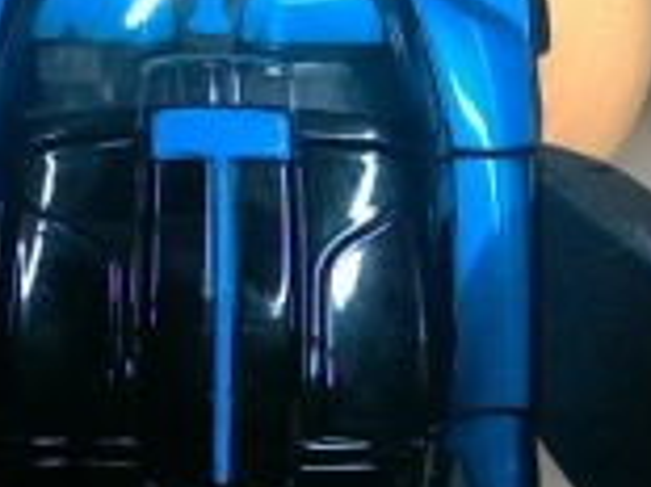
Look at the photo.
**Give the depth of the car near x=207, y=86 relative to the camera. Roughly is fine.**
I'd say 0.07 m.

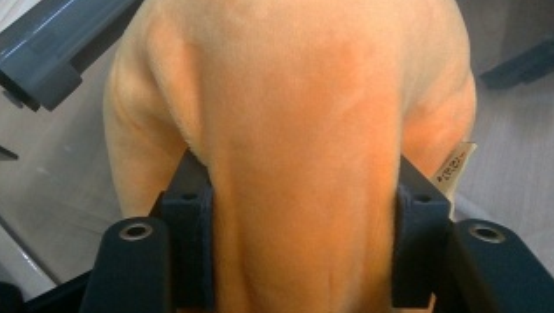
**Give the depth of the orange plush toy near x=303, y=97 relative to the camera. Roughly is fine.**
I'd say 0.07 m.

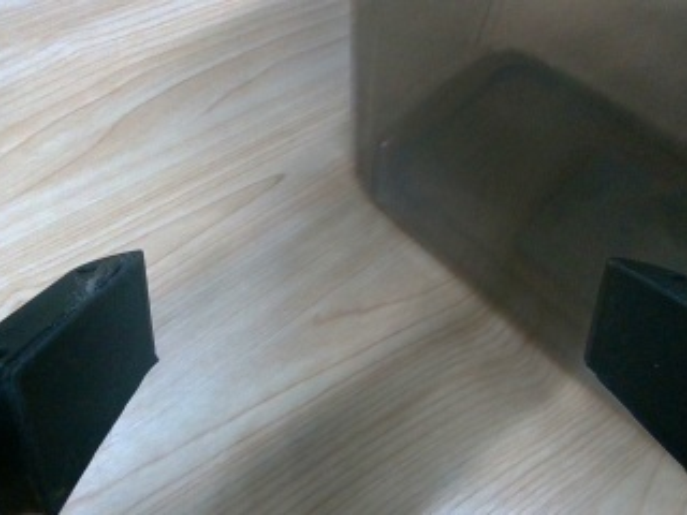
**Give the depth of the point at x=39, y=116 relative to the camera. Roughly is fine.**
I'd say 0.19 m.

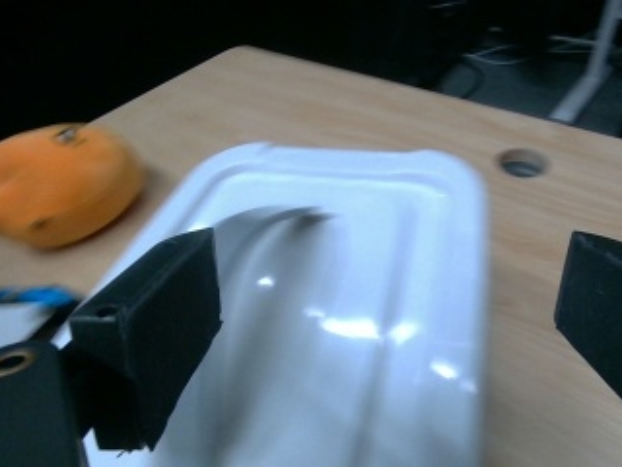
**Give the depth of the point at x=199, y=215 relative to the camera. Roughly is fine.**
I'd say 0.23 m.

